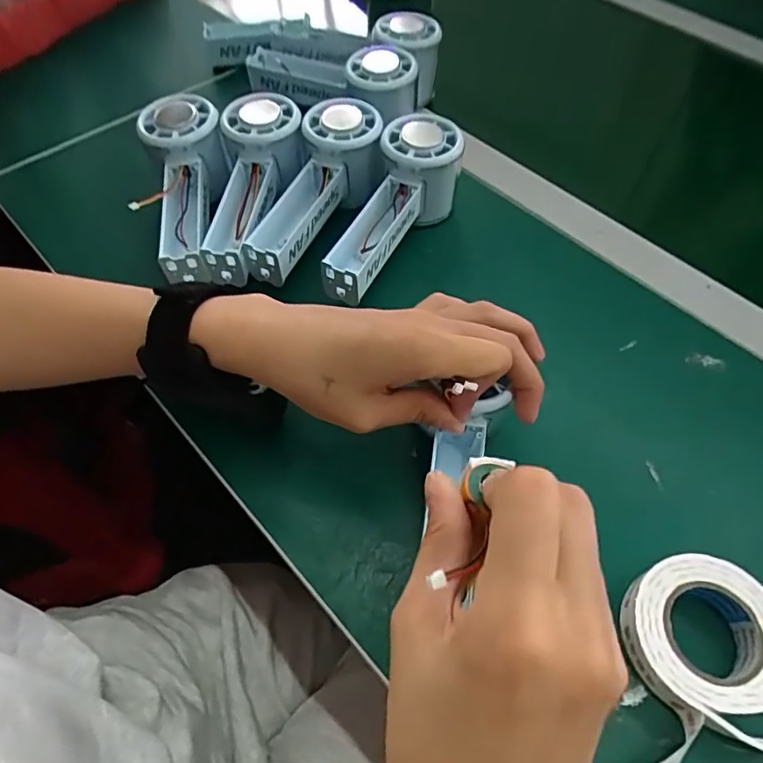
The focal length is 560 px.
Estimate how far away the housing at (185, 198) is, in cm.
38.6
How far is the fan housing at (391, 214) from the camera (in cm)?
37.7
